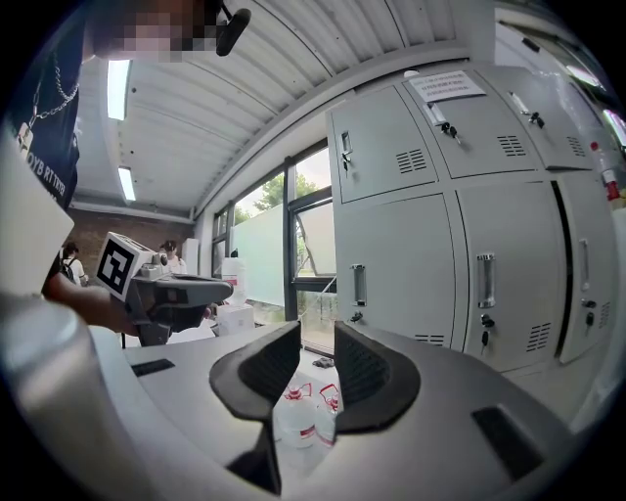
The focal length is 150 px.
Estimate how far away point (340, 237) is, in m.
0.418
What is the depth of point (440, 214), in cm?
26.6
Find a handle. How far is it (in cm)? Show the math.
Position in the image: (359, 285)
Edges: (358, 264), (360, 305)
Size in the image = sqrt((360 - 358)**2 + (305 - 264)**2) = 41 px
True size ~ 10.9 cm
Depth = focal length * true size / size in the image = 150 * 10.9 / 41 = 39.9 cm
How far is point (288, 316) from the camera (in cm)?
148.3
